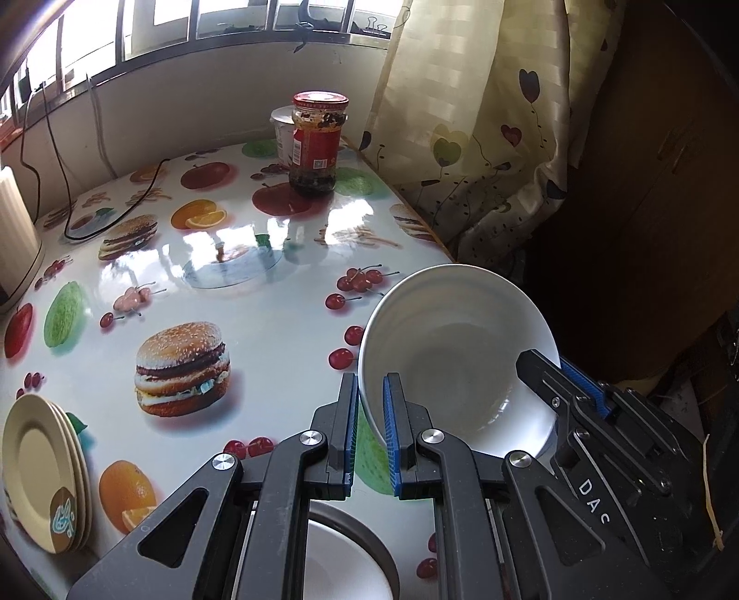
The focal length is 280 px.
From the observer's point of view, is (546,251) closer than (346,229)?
No

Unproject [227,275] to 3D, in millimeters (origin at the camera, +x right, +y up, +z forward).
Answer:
(-139, 33, 257)

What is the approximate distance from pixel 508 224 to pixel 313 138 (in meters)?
0.372

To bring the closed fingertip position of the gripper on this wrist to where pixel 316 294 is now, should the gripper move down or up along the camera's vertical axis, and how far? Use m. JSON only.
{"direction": "up", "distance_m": 0.049}

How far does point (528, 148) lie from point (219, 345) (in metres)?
0.619

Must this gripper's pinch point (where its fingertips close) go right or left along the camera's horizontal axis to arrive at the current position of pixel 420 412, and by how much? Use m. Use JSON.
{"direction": "right", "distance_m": 0.018}

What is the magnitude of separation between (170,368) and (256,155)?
0.378 m

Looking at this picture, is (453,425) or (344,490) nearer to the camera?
(344,490)

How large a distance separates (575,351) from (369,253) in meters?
0.843

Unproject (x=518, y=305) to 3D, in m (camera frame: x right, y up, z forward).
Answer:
(0.086, 0.002, 0.145)

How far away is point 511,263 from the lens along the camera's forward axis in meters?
0.646

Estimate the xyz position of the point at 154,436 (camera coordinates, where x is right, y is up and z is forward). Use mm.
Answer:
(-166, -99, 159)

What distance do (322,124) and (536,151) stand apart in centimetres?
42.5

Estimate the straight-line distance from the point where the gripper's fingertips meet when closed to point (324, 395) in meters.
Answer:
0.093

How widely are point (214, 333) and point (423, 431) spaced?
206 millimetres

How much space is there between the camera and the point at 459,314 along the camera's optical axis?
156 mm

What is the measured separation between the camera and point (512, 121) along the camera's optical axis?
418 mm

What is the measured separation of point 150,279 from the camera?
0.235 metres

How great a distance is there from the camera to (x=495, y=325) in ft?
0.506

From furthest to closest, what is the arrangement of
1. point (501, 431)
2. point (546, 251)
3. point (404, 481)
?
point (546, 251) > point (501, 431) > point (404, 481)

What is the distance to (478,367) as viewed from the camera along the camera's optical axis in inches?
6.29

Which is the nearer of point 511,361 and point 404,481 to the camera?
point 404,481

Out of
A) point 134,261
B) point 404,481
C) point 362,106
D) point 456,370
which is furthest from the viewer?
point 362,106

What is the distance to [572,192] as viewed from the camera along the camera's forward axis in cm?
64.1

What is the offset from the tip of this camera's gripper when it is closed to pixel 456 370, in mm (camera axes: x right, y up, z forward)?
(53, -2, 31)

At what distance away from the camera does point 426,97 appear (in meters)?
0.365

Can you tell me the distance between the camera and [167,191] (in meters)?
0.321
